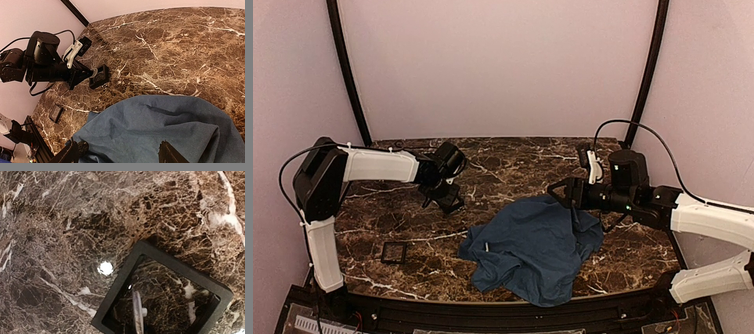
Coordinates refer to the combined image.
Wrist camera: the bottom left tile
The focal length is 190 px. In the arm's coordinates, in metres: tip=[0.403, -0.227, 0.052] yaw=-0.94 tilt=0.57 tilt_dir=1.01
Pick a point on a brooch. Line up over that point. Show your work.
Brooch: at (138, 319)
Going straight down, the gripper lands at: (132, 333)
Gap right in the picture ≈ 0.005 m
Gap up in the picture ≈ 0.010 m
Picture right, in the arm's axes = (cos(yaw), sin(yaw)) = (cos(-0.94), sin(-0.94)) = (0.590, -0.808)
Picture up, in the arm's axes = (-sin(yaw), cos(yaw)) = (0.808, 0.590)
Move = gap right × picture right + gap up × picture up = 0.005 × (0.590, -0.808) + 0.010 × (0.808, 0.590) = (0.011, 0.002) m
Goal = tip + move = (0.403, -0.227) + (0.011, 0.002) = (0.414, -0.225) m
Length of the move = √(0.011² + 0.002²) = 0.011 m
Lined up to begin with (within 0.02 m)? 0.011 < 0.02, so yes
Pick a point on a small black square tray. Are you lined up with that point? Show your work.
Small black square tray: at (183, 269)
Going straight down, the gripper lands at: (132, 333)
Gap right in the picture ≈ 0.028 m
Gap up in the picture ≈ 0.035 m
Picture right, in the arm's axes = (cos(yaw), sin(yaw)) = (cos(-0.94), sin(-0.94)) = (0.590, -0.808)
Picture up, in the arm's axes = (-sin(yaw), cos(yaw)) = (0.808, 0.590)
Move = gap right × picture right + gap up × picture up = 0.028 × (0.590, -0.808) + 0.035 × (0.808, 0.590) = (0.045, -0.002) m
Goal = tip + move = (0.403, -0.227) + (0.045, -0.002) = (0.448, -0.229) m
Length of the move = √(0.045² + (-0.002)²) = 0.045 m
Lined up (within 0.02 m)? 0.045 ≥ 0.02, so no
